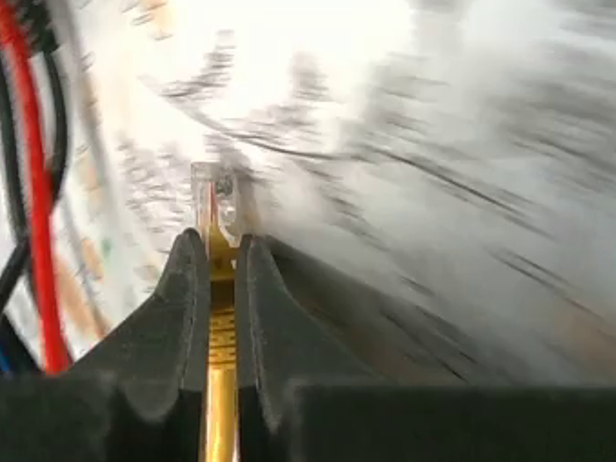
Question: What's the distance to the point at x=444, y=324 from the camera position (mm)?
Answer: 116 mm

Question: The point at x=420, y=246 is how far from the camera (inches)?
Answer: 4.4 in

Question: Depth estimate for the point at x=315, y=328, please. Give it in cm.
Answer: 9.7 cm

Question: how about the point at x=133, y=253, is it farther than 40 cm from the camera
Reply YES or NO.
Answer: NO

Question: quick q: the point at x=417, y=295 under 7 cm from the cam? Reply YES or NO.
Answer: NO

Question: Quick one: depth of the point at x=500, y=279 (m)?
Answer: 0.102 m

